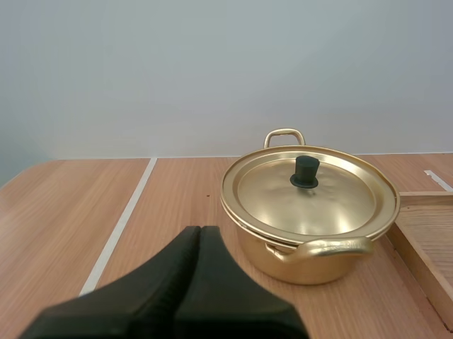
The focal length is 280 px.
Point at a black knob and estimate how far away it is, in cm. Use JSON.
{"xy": [306, 171], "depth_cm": 26.0}
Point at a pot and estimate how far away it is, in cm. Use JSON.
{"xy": [311, 265], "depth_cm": 23.3}
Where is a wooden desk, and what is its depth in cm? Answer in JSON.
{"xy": [70, 212], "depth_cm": 36.1}
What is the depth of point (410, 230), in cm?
30.6
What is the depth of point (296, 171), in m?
0.271
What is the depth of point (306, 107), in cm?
44.3
